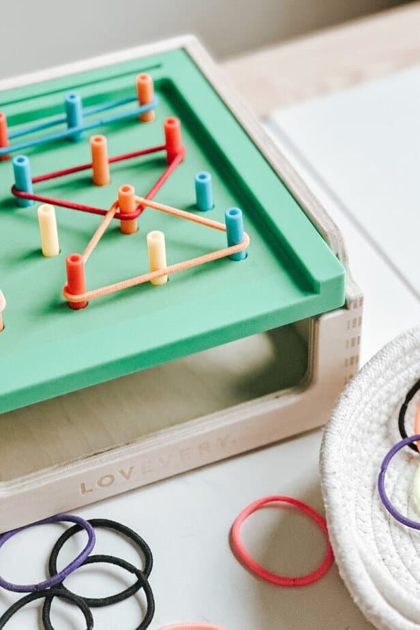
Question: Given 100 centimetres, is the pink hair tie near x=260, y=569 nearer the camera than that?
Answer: yes

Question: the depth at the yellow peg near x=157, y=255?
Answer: 55.9 centimetres

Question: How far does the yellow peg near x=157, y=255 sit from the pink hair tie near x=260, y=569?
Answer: 13.4 centimetres

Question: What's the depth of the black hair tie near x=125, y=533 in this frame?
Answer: 56.2 centimetres

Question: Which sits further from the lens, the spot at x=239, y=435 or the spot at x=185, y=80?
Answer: the spot at x=185, y=80

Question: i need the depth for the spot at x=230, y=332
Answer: 54.7 centimetres

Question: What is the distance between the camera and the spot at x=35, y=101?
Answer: 66.5 centimetres

